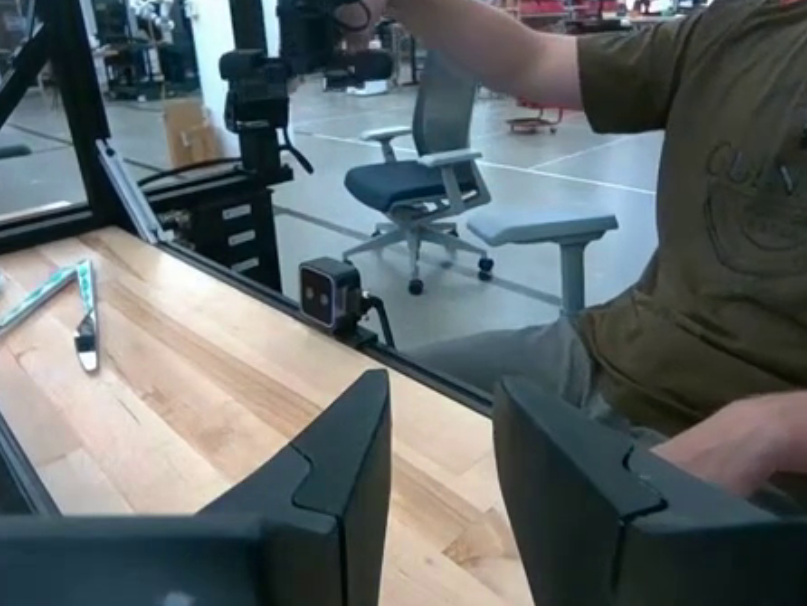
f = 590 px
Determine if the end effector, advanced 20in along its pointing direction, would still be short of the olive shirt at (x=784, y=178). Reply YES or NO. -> NO
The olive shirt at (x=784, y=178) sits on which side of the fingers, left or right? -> right
